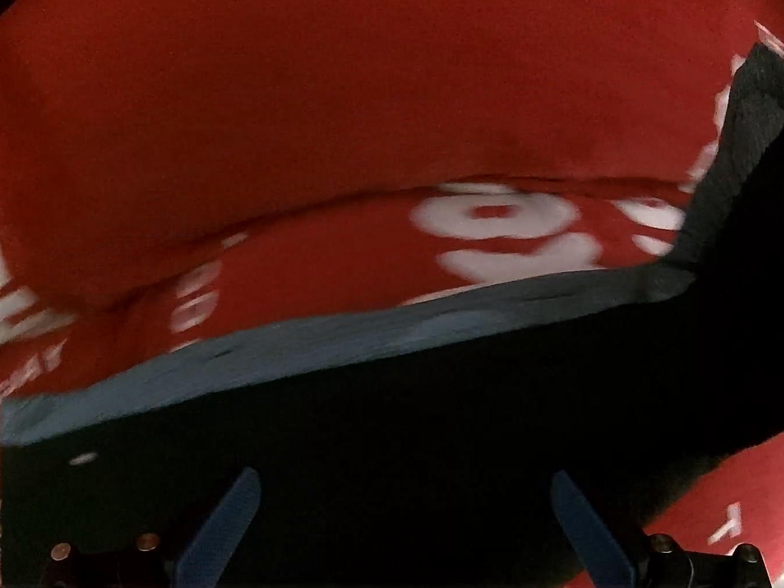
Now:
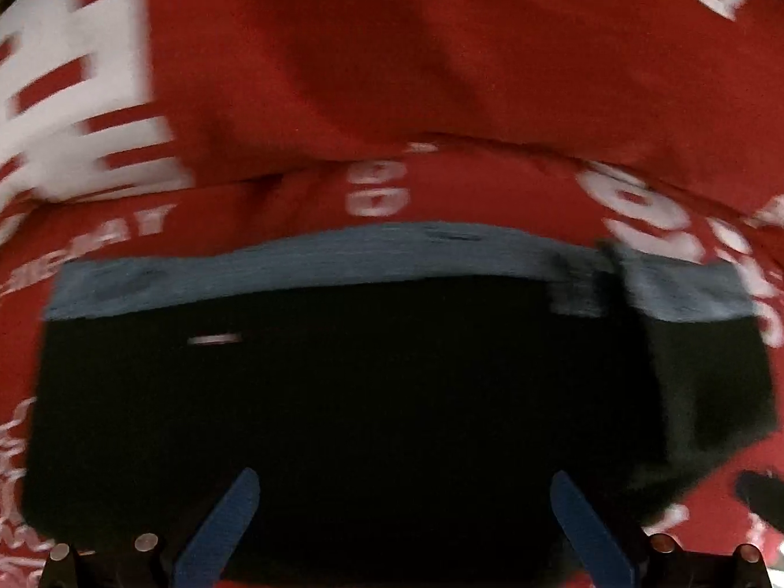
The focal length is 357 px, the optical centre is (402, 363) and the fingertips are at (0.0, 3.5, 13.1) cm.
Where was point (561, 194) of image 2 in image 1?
[388, 241]
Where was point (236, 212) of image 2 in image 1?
[104, 341]
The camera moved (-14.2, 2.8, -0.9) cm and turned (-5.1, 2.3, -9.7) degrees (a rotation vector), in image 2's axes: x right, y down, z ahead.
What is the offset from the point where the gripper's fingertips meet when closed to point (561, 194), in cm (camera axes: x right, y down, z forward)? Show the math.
Match in image 1: (388, 241)
Lens distortion: too large to triangulate
Estimated depth ≈ 25.5 cm
Right of the camera ≈ 13.4 cm
Down from the camera ≈ -14.2 cm
Offset = (right, down, depth) − fingertips = (13.4, -14.2, 25.5) − (0.0, 3.5, 13.1) = (13.4, -17.7, 12.4) cm
Would closing now pinch that exact spot? no
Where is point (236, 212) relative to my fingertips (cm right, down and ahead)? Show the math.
Match in image 1: (104, 341)
Lens distortion: too large to triangulate
Estimated depth ≈ 23.2 cm
Right of the camera ≈ -12.6 cm
Down from the camera ≈ -11.4 cm
Offset = (right, down, depth) − fingertips = (-12.6, -11.4, 23.2) − (0.0, 3.5, 13.1) = (-12.6, -14.9, 10.1) cm
Would closing now pinch that exact spot? no
